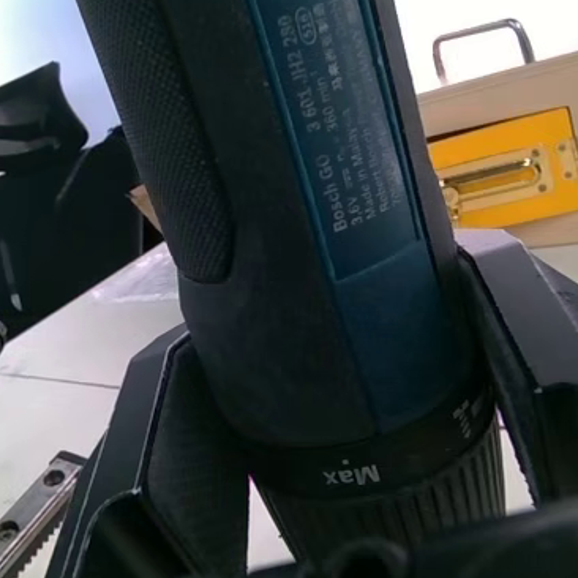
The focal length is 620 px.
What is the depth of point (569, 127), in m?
0.391
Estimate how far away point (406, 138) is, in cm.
6.6
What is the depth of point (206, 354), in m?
0.074
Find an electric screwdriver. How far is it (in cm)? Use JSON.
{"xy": [240, 19], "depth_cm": 5.7}
